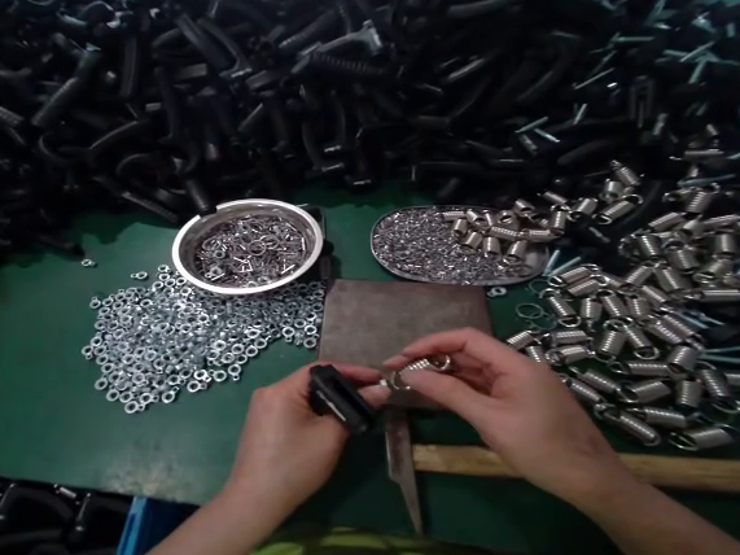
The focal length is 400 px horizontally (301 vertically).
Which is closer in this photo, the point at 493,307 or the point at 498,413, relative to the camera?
the point at 498,413

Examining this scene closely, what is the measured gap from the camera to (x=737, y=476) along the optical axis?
14.27 inches

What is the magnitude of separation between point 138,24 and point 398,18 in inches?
12.01

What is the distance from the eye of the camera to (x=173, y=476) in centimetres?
32.9

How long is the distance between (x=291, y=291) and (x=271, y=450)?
21.7 centimetres

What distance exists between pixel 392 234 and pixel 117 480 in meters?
0.404

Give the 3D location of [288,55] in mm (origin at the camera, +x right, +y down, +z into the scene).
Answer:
(-90, -337, 418)

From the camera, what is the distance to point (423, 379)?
26.8cm

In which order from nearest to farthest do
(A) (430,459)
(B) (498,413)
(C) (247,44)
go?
(B) (498,413) < (A) (430,459) < (C) (247,44)

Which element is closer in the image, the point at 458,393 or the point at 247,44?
the point at 458,393

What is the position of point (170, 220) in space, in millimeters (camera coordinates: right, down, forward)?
(-259, -99, 477)

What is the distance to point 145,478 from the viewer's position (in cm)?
32.5

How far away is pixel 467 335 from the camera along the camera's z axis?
0.868 feet

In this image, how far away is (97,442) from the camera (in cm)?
33.4

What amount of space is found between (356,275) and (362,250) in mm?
43

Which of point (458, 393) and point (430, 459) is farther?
point (430, 459)

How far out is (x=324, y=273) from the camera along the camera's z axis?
0.446 metres

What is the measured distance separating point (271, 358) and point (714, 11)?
1.875 feet

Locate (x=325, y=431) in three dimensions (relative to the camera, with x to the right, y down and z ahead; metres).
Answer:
(-0.030, 0.121, 0.257)

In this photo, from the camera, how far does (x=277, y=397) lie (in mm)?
261

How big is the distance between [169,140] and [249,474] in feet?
1.408

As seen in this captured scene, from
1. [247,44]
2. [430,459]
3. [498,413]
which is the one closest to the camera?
[498,413]

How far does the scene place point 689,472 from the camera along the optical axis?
14.07 inches
